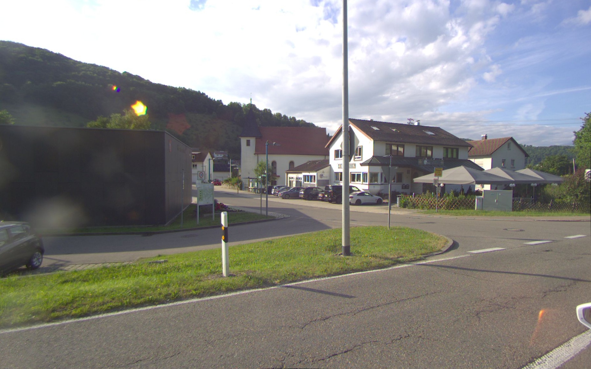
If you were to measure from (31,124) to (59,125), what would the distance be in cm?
139

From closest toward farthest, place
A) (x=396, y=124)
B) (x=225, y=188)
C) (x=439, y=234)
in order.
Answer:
(x=439, y=234), (x=396, y=124), (x=225, y=188)

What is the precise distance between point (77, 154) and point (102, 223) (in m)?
4.11

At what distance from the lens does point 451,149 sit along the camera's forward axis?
40.9 m

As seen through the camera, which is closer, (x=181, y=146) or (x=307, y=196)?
(x=181, y=146)

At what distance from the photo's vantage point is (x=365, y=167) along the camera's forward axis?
34.5 m

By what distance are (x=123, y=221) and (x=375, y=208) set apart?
18656 mm

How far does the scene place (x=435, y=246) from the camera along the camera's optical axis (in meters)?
8.03

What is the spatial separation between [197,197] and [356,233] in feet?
35.4

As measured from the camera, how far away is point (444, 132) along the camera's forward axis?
4378cm

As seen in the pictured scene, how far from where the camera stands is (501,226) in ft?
44.2

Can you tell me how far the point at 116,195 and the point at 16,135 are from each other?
19.6ft

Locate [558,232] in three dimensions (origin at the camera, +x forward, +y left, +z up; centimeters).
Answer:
(1124, -969, -165)

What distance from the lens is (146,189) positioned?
1871cm

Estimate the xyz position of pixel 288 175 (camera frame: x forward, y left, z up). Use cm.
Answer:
(5412, 158, 190)

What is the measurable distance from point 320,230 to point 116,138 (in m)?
13.8

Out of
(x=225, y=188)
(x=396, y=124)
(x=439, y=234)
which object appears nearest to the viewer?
(x=439, y=234)

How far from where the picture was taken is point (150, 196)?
18.7 meters

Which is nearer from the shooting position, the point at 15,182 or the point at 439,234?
the point at 439,234

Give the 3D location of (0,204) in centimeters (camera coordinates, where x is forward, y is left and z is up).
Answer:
(1699, 1668, -97)

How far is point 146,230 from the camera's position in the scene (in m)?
16.0

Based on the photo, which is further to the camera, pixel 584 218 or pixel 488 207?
pixel 488 207

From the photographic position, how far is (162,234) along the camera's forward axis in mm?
15101
